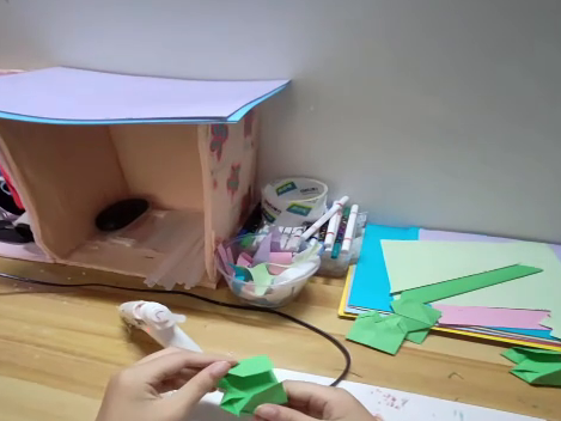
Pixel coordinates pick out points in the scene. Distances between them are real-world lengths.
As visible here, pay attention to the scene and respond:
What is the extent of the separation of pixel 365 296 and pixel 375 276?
0.156 feet

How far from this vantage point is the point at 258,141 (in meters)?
0.515

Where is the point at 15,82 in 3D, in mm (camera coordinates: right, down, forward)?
(-260, -161, 406)

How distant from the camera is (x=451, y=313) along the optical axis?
1.290 ft

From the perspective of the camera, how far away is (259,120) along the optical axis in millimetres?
499

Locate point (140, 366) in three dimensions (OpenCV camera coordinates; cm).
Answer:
(-9.5, 13.8, 22.4)

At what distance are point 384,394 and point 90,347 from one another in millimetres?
297

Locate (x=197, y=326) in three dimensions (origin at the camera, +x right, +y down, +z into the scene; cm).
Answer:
(-8.9, 16.4, 37.8)

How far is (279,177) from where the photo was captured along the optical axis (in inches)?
21.79

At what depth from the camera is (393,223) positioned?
0.554m

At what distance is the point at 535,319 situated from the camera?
0.391m

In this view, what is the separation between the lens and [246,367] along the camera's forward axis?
0.836 ft

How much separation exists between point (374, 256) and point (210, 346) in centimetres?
26.0

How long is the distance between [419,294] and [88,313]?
1.230 ft

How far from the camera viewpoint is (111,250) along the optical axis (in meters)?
0.497

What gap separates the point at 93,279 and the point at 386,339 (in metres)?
0.360

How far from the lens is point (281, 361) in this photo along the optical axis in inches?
13.21
